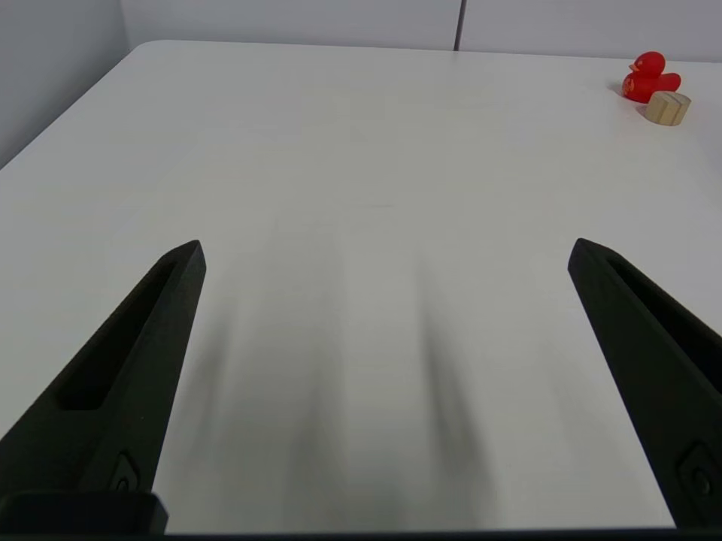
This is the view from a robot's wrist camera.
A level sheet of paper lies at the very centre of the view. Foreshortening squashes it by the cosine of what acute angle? 49 deg
